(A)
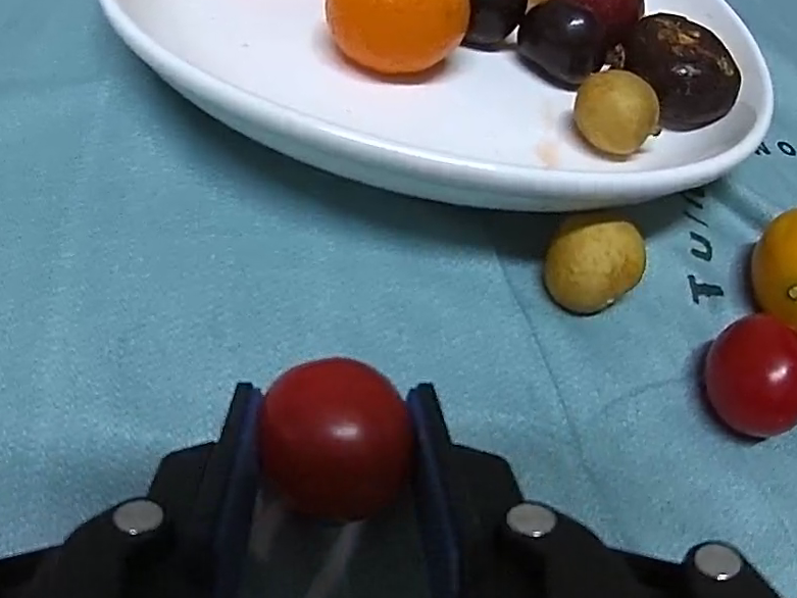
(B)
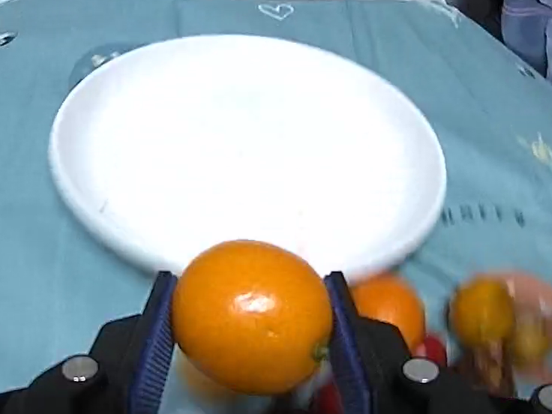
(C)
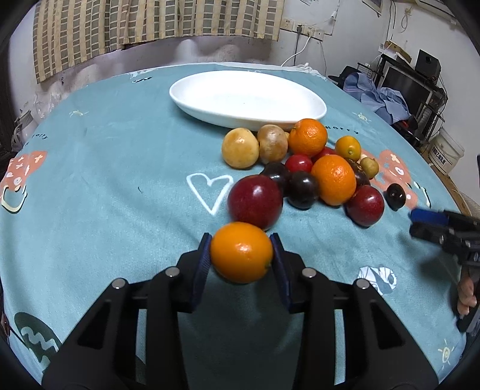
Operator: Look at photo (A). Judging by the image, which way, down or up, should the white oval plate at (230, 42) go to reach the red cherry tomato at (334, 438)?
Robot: down
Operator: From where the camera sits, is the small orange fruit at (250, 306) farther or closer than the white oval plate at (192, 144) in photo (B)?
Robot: closer
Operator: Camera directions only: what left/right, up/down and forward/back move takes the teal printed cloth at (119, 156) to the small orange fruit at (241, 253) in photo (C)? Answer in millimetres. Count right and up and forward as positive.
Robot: 136, -72, -81
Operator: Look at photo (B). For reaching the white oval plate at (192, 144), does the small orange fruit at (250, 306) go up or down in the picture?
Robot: up
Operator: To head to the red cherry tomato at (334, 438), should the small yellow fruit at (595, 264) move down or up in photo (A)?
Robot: down
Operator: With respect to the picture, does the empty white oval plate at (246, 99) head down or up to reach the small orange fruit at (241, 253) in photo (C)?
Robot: down
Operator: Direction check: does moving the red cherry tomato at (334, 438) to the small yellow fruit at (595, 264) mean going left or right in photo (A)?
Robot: right
